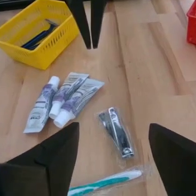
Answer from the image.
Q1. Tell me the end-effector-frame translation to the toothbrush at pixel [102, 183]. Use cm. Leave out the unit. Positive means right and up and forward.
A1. (-0.9, -10.3, +5.7)

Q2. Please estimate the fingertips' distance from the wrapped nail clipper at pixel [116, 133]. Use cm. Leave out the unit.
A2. 13.0

